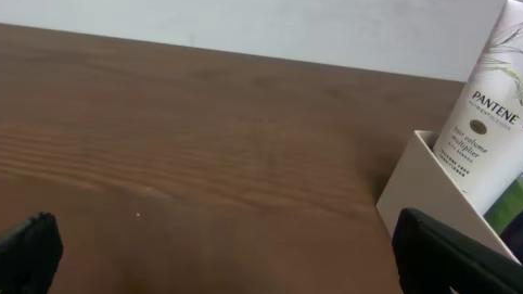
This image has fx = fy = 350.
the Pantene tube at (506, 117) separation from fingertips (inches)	8.8
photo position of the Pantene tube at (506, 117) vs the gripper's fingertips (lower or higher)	higher
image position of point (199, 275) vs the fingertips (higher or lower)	lower
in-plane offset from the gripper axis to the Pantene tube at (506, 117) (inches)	right: 7.2, down: 1.3
